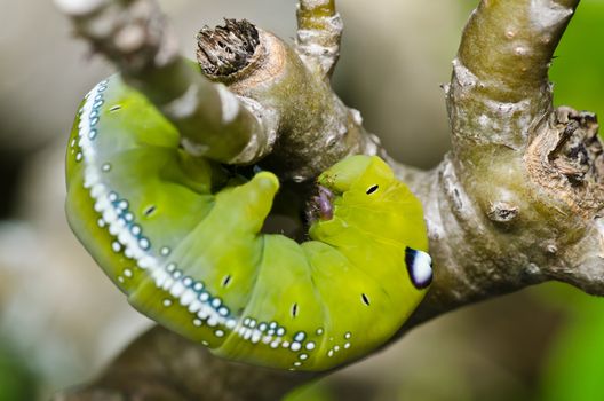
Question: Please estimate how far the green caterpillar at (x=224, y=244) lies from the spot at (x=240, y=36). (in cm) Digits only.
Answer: 2.8

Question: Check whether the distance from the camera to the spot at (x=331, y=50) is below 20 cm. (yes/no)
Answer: Yes

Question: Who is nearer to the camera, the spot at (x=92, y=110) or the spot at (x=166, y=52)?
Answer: spot at (x=166, y=52)

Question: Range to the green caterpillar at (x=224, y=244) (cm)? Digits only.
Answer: 15.5

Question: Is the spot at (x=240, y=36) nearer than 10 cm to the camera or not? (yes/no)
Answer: No

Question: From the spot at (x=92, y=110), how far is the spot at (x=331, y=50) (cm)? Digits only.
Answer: 3.5

